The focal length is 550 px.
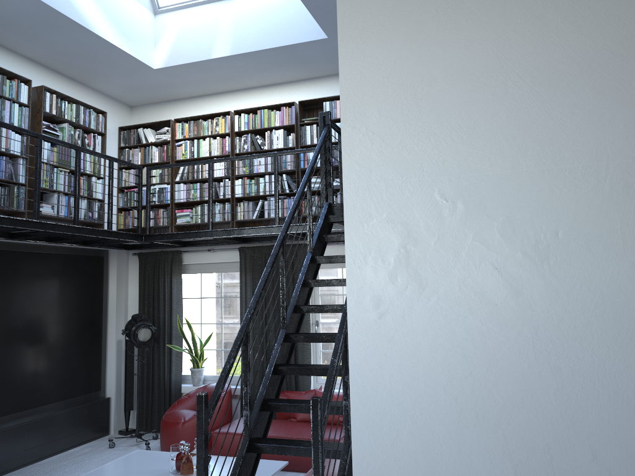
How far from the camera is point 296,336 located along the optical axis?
3510 millimetres

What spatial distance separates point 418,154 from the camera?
74.3 inches

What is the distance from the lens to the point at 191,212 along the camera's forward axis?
7.24m

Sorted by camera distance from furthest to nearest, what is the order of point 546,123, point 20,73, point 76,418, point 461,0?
point 76,418
point 20,73
point 461,0
point 546,123

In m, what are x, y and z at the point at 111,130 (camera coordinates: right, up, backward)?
(-2.84, 1.18, -7.57)

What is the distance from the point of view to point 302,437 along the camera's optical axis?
554 centimetres

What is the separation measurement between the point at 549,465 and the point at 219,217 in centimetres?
579

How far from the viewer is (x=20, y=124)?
5.81 meters

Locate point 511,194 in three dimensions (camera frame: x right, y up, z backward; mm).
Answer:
(626, 68, -1774)

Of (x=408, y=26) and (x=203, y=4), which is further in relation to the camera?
(x=203, y=4)

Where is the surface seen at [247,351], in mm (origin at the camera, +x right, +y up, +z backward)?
(-383, -737, -2994)

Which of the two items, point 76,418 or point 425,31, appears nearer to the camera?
point 425,31

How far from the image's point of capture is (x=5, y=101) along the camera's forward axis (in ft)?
18.5

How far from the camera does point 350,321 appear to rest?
6.23 feet

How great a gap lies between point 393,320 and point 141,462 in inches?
170

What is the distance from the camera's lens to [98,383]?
23.5 ft

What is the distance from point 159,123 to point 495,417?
266 inches

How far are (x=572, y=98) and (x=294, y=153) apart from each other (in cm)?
447

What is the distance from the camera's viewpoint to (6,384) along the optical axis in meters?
5.87

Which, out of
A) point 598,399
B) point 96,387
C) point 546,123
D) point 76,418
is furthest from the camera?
point 96,387

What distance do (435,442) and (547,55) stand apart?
4.28ft

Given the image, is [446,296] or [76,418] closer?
[446,296]

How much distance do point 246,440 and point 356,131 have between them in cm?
185
